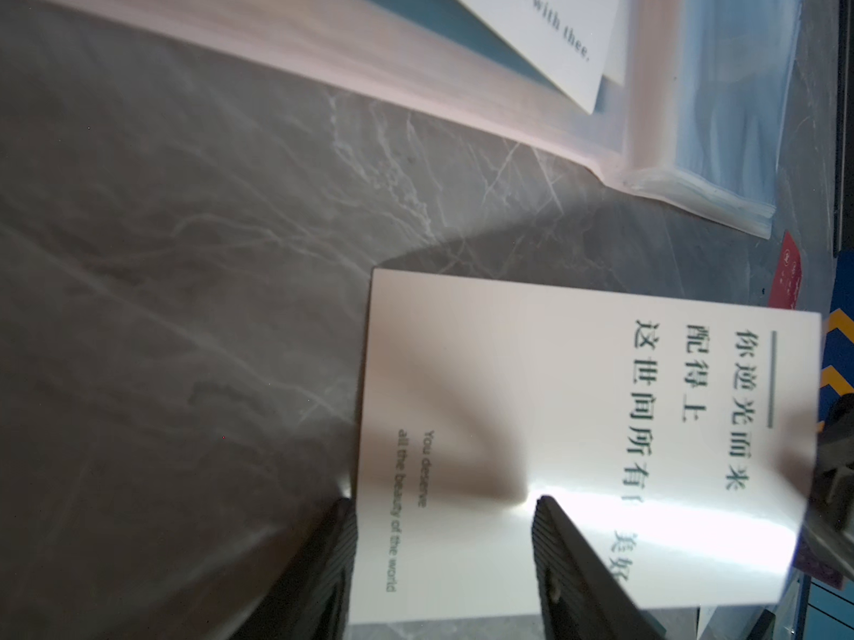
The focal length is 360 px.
> Relative to the gripper's current aim, how far over and up or down is the white card at (x=632, y=405)? Round it.
2 inches right, 0 inches up.
> If the gripper moves 20 inches in the direction it points, is it still short of the red card at (x=787, y=282), or not? (Y/N)
N.
> How far must you still advance to be level with the white card at (x=632, y=405)? Round it.
1 inch.
